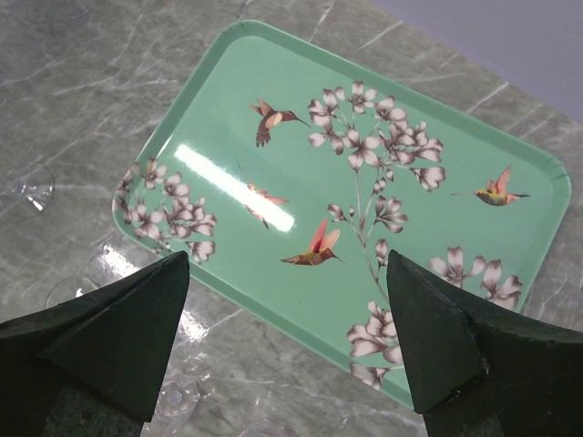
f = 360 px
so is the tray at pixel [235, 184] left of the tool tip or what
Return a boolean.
true

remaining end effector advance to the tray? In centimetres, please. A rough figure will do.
22 centimetres

